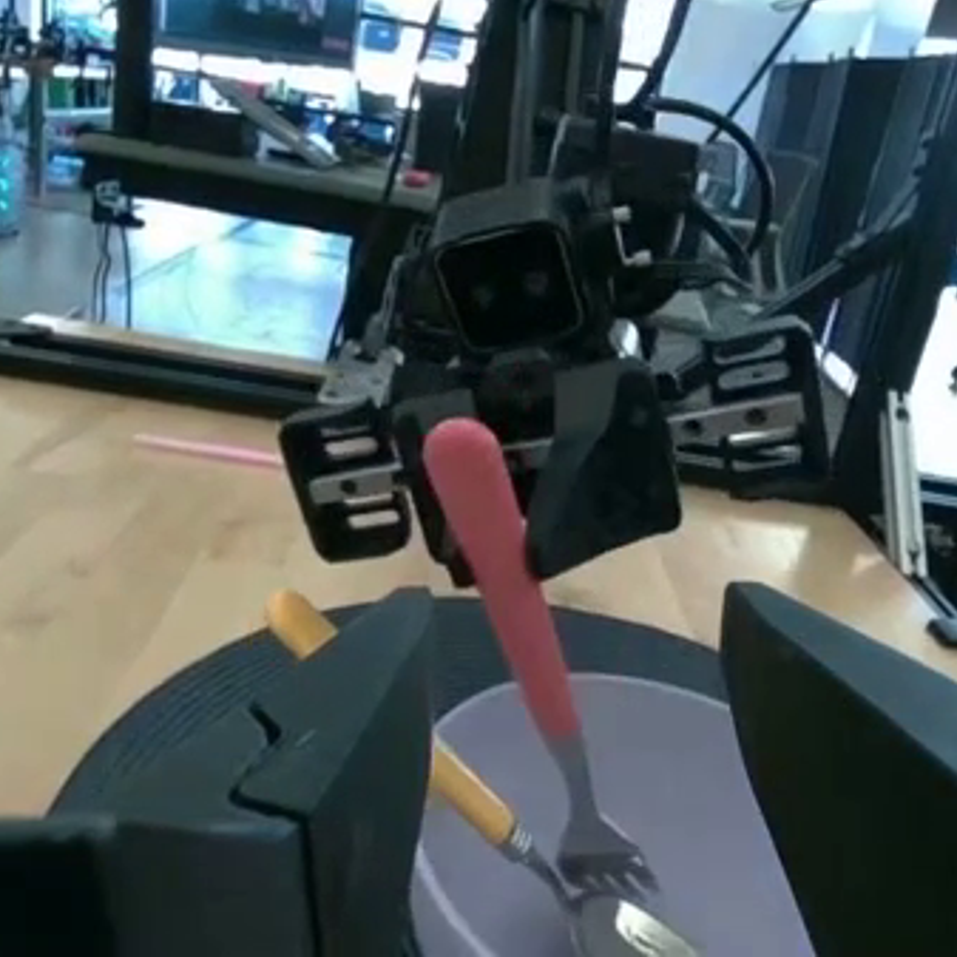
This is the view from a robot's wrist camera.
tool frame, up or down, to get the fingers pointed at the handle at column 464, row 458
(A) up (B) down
(B)
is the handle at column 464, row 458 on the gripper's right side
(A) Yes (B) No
(B)
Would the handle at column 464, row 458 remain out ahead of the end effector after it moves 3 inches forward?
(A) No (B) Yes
(B)
